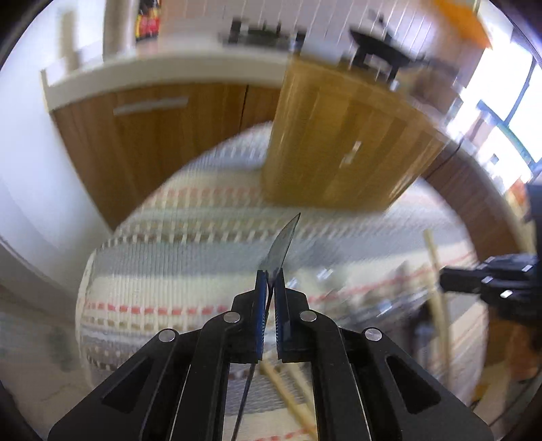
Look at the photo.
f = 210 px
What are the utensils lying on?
A light patterned cloth or mat

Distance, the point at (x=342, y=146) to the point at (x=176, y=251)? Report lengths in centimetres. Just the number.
17.7

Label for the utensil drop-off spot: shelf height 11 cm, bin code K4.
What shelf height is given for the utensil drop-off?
11 cm

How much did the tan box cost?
I can't tell its price from the photo.

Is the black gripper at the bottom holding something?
Yes, it appears to be holding a long, thin, dark utensil.

